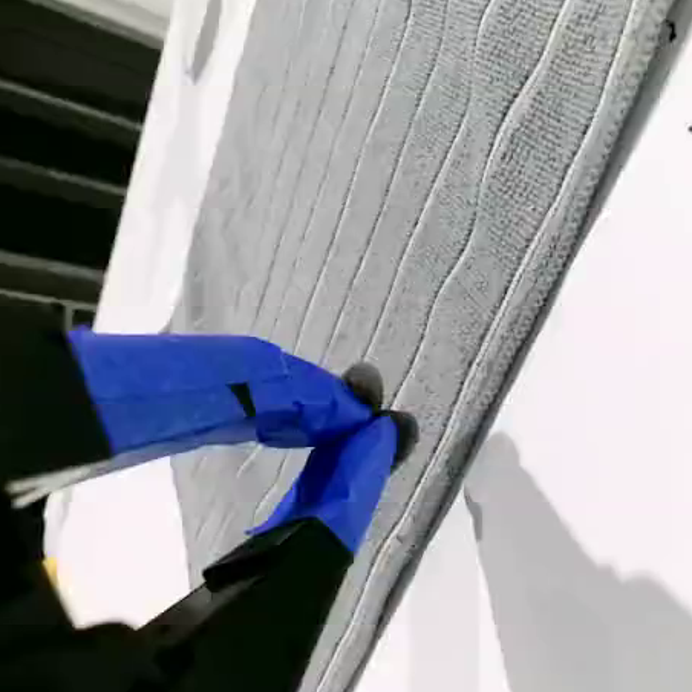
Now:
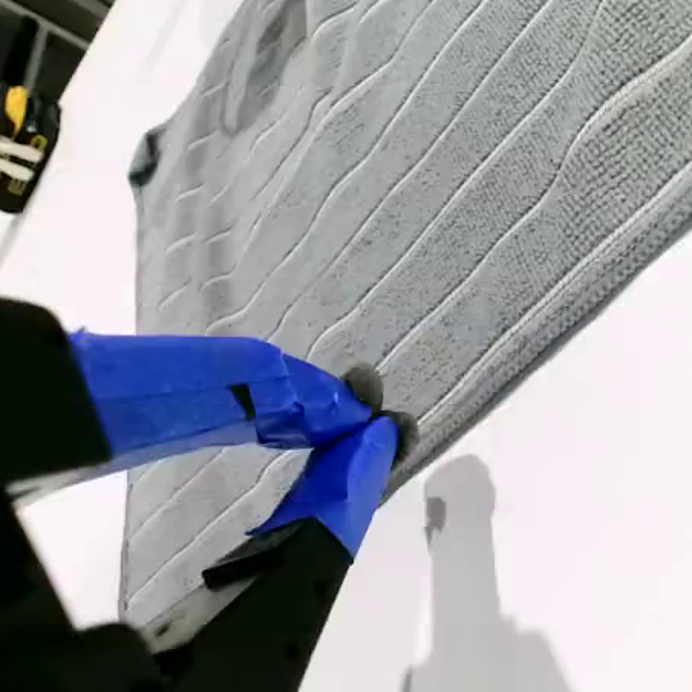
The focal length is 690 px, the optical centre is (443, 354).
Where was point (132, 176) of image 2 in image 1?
hidden
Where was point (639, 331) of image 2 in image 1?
[580, 316]
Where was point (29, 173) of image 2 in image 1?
hidden
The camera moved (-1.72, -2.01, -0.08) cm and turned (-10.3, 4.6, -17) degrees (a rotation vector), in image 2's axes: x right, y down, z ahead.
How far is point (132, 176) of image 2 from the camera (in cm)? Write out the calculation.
Match in image 1: hidden, so can't triangulate
Depth by eye ≈ 41.1 cm
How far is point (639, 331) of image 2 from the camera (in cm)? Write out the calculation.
Match in image 1: (580, 316)
Lens distortion: small
Corrected for the turn = (580, 316) rotated by (10.3, -4.6, 17) degrees = (550, 227)
Disparity in y = 227 - 331 = -104 px
Pixels from centre = 227 - 354 = -127 px
Depth = (focal length × move down - pixels from centre × move ahead) / disparity = (690 × (-2.01) - (-127) × (-0.08)) / (-104) = (-1386.9 - 10.16) / (-104) = -1397.06 / (-104) = 13.4 cm
